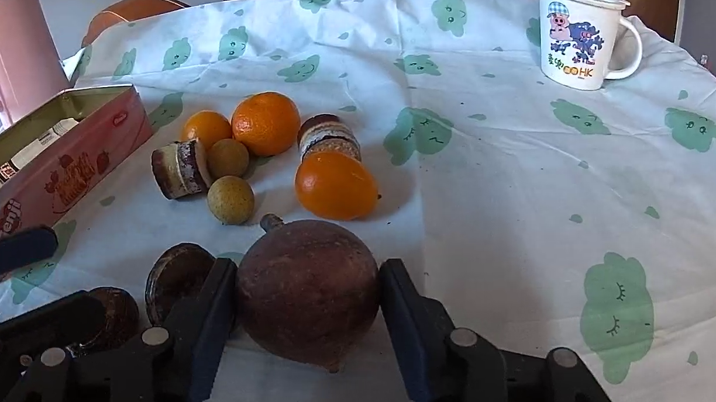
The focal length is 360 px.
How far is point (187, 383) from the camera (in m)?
0.064
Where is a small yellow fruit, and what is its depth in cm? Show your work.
Pixel: (231, 203)
Endpoints: (214, 182), (249, 217)
Size in pixels = √((249 − 214)² + (217 − 182)²) = 49 px
Physical size ≈ 2.6 cm
Distance = focal length × physical size ÷ size in pixels = 360 × 2.6 ÷ 49 = 19.1 cm
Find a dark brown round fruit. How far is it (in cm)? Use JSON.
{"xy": [306, 279], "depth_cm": 9.6}
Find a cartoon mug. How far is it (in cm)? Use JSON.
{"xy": [579, 21], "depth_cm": 23.4}
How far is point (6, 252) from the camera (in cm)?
12.9
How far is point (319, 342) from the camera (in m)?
0.095
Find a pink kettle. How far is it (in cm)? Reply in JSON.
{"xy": [10, 45], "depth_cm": 37.2}
